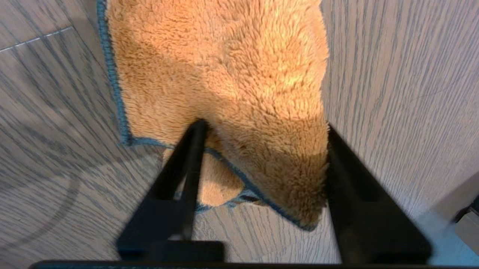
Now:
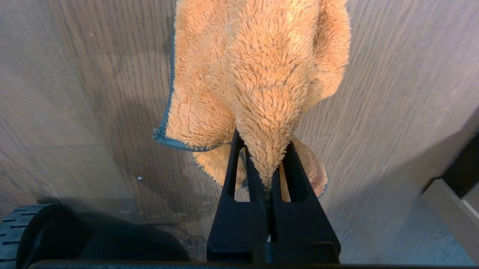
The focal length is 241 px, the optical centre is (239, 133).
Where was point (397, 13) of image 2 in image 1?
[366, 100]
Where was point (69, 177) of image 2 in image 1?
out of view
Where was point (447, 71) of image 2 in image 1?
[457, 124]
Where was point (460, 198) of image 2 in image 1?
out of view
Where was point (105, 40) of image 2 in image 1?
out of view
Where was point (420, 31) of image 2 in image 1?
[407, 105]
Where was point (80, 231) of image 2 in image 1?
out of view
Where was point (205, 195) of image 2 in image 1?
out of view
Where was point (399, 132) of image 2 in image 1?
[408, 194]
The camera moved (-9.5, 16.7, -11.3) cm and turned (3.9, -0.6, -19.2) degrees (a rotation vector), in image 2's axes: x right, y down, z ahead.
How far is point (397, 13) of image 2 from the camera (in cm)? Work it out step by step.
Match in image 1: (366, 100)
Lens distortion: small
Corrected for the turn = (366, 100) rotated by (-3.9, 0.6, 19.2) degrees = (370, 160)
Shift in y = 160 − 13 = 147 px
Pixels from centre = 160 − 133 = 27 px
Depth = (focal length × move down − pixels from centre × move ahead) / shift = (241 × 16.7 − 27 × (-11.3)) / 147 = (4024.7 − (-305.1)) / 147 = 4329.8 / 147 = 29.5 cm
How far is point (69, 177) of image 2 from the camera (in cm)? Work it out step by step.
Match in image 1: out of view, so can't triangulate
Depth ≈ 42.9 cm
